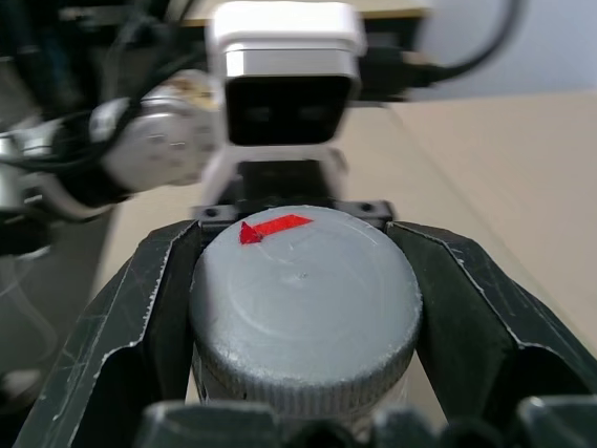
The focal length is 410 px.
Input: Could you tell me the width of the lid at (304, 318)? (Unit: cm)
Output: about 4.4cm
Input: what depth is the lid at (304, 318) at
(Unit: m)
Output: about 0.077m
